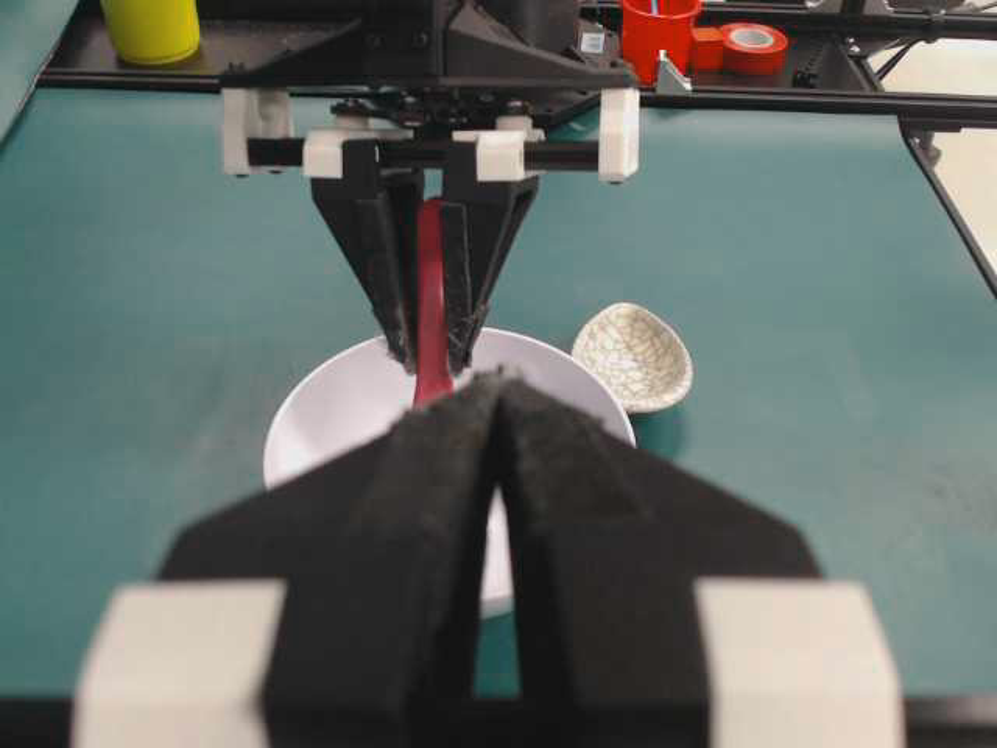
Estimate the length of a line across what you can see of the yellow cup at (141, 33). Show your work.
Physical span ≈ 7.0 cm
Edge pixels: (109, 33), (198, 33)
Span in the image = 198 − 109 = 89 px
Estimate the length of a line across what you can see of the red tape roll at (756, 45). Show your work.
Physical span ≈ 5.4 cm
Edge pixels: (723, 49), (787, 49)
Span in the image = 787 − 723 = 64 px
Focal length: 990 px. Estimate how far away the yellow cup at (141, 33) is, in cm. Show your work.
Depth = focal length × physical span / span in the image = 990 × 7.0 / 89 = 77.9 cm
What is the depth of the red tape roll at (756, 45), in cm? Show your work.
Depth = focal length × physical span / span in the image = 990 × 5.4 / 64 = 83.5 cm
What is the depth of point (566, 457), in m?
0.085
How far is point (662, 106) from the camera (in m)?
0.782
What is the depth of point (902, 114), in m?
0.790
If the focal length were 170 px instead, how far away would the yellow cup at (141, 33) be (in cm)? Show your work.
Depth = focal length × physical span / span in the image = 170 × 7.0 / 89 = 13.4 cm
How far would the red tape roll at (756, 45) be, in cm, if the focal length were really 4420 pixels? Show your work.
Depth = focal length × physical span / span in the image = 4420 × 5.4 / 64 = 372.9 cm
